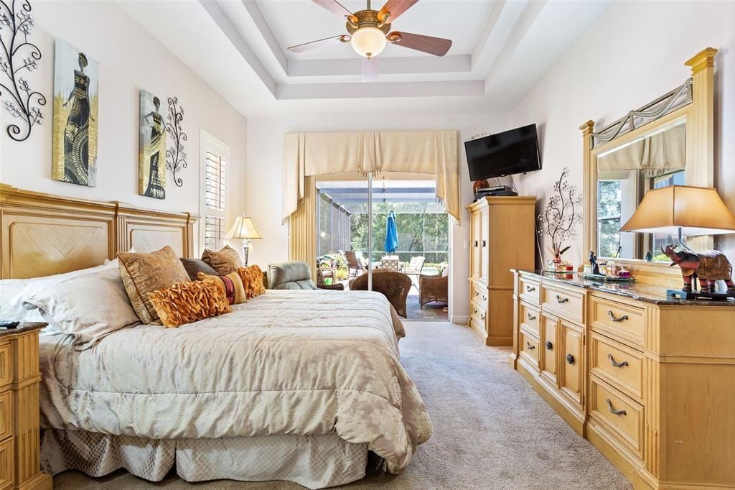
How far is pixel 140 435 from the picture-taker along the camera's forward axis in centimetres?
171

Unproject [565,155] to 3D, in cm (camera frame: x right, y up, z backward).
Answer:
(188, 85, -361)

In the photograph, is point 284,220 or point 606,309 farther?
point 284,220

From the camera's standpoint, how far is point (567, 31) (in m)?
3.21

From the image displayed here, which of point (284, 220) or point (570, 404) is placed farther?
point (284, 220)

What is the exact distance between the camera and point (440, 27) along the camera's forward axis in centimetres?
380

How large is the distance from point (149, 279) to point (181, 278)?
25 cm

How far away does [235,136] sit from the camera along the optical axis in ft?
16.4

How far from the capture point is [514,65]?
380 centimetres

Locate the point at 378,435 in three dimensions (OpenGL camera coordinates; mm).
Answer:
(48, -829, -1650)

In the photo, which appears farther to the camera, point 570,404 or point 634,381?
point 570,404

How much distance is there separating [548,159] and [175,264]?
3.66 meters

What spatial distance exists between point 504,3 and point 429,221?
2.91 meters

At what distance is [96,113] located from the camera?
8.61 ft

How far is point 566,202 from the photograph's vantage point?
357 cm

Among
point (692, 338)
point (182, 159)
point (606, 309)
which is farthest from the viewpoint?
point (182, 159)

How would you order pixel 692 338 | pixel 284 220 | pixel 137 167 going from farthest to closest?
1. pixel 284 220
2. pixel 137 167
3. pixel 692 338

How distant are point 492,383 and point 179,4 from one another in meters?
3.79

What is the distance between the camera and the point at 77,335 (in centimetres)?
176

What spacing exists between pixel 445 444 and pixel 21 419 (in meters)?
1.98

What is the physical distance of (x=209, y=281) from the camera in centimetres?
246

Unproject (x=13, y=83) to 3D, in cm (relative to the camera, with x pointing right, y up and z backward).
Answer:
(-190, 87, -204)

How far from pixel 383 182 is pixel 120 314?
4048mm
